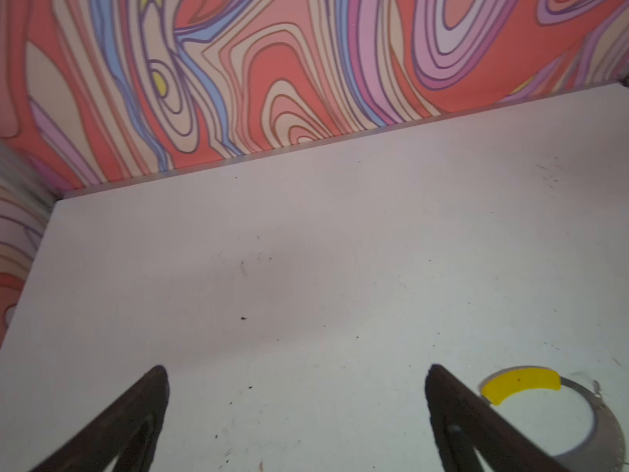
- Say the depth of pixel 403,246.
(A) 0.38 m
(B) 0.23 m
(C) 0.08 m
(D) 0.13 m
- (A)
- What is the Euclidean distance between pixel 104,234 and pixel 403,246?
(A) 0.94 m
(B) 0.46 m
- (B)
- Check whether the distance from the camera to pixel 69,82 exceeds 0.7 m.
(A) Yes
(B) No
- (B)
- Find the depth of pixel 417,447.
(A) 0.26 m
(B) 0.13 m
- (A)
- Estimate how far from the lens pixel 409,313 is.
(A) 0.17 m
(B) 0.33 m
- (B)
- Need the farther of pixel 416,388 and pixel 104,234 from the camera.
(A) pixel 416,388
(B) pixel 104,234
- (B)
